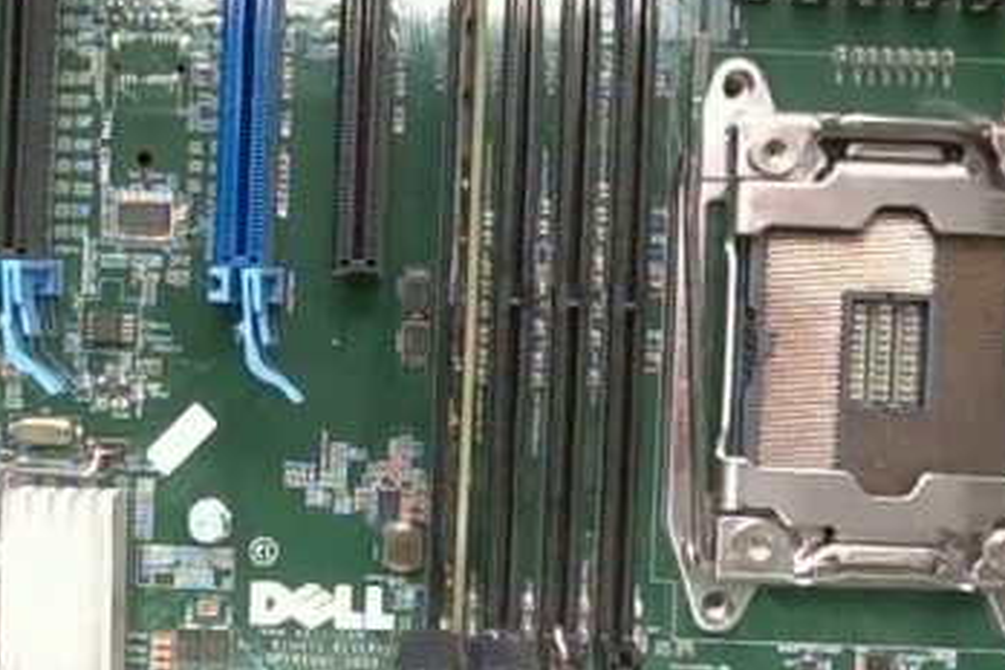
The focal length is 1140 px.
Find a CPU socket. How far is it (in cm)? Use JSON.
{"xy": [885, 278], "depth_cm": 20.4}
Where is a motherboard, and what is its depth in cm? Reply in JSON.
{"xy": [489, 148], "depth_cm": 20.5}
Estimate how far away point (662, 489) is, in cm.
20.6
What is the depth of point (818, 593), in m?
0.207
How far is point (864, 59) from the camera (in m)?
0.206
